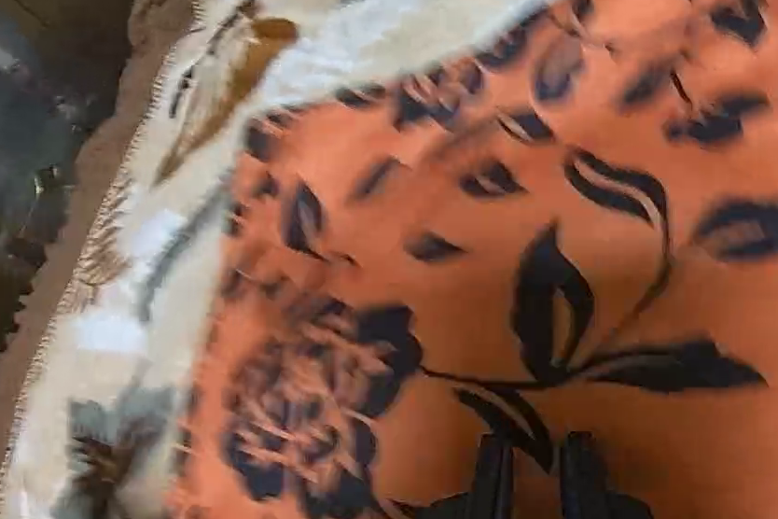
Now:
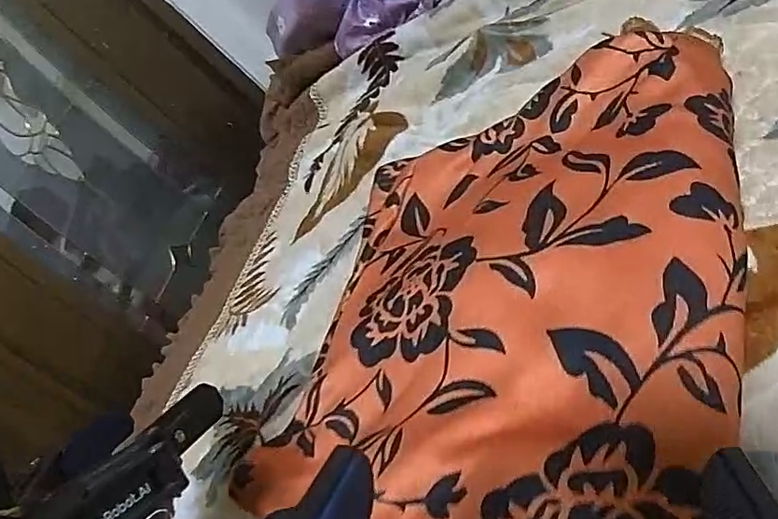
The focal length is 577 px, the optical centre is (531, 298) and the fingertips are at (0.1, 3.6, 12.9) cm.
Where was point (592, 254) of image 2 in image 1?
[657, 413]
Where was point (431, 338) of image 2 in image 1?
[344, 495]
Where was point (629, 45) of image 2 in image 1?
out of view
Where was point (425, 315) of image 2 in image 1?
[329, 448]
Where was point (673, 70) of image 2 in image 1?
[761, 33]
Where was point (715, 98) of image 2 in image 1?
out of view
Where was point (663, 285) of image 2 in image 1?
out of view
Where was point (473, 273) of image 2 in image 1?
[419, 396]
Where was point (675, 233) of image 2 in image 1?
out of view
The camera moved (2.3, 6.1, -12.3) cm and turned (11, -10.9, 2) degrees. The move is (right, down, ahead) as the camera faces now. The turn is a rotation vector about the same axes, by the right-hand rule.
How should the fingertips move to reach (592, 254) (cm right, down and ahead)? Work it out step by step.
Same point in image 1: (657, 413)
Lens distortion: small
With the camera's turn undone = (657, 413) rotated by (-11, 10.9, -2) degrees = (798, 539)
Disparity in y = 539 − 254 = 285 px
Pixels from centre = 539 − 298 = 241 px
Depth = (focal length × move down − pixels from centre × move ahead) / disparity = (577 × 6.1 − 241 × (-12.3)) / 285 = (3519.7 − (-2964.3)) / 285 = 6484 / 285 = 22.8 cm
Right of the camera = (x − centre x) × depth / focal length = (592 − 531) × 22.8 / 577 = 2.4 cm
Down from the camera = (y − centre y) × depth / focal length = (254 − 298) × 22.8 / 577 = -1.7 cm
Offset = (right, down, depth) − fingertips = (2.4, -1.7, 22.8) − (0.1, 3.6, 12.9) = (2.3, -5.3, 9.9) cm
Is that point where the fingertips would close? no
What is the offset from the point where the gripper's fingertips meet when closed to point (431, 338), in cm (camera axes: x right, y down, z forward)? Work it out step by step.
Same point in image 1: (344, 495)
Lens distortion: noticeable, but triangulation still works here
With the camera's turn undone = (344, 495) rotated by (-11, 10.9, -2) degrees = (458, 622)
Disparity in y = 622 − 338 = 284 px
Pixels from centre = 622 − 298 = 324 px
Depth = (focal length × move down − pixels from centre × move ahead) / disparity = (577 × 6.1 − 324 × (-12.3)) / 284 = (3519.7 − (-3985.2)) / 284 = 7504.9 / 284 = 26.4 cm
Right of the camera = (x − centre x) × depth / focal length = (431 − 531) × 26.4 / 577 = -4.6 cm
Down from the camera = (y − centre y) × depth / focal length = (338 − 298) × 26.4 / 577 = 1.8 cm
Offset = (right, down, depth) − fingertips = (-4.6, 1.8, 26.4) − (0.1, 3.6, 12.9) = (-4.7, -1.8, 13.5) cm
Is that point where the fingertips would close? no
